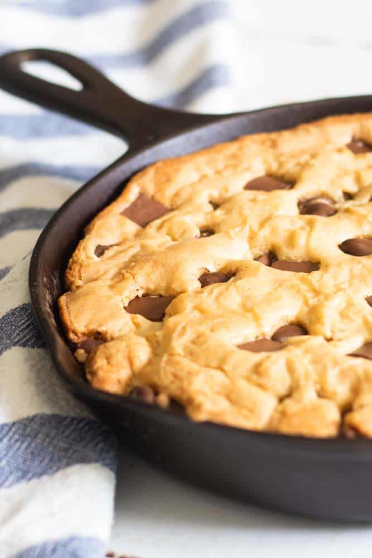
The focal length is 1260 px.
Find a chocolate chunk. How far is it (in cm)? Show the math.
Location: (267, 184)
Opposite edges: (246, 184), (293, 184)
Span in the image = 293 − 246 = 47 px
Real span ≈ 2.1 cm
Distance = focal length × real span ÷ span in the image = 1260 × 2.1 ÷ 47 = 56.3 cm
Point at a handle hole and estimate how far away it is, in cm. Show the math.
Location: (51, 73)
Opposite edges: (22, 62), (83, 86)
Span in the image = √((83 − 22)² + (86 − 62)²) = 66 px
Real span ≈ 4.0 cm
Distance = focal length × real span ÷ span in the image = 1260 × 4.0 ÷ 66 = 76.4 cm
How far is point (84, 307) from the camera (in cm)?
49.5
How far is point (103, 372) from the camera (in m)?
0.464
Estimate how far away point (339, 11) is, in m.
0.832
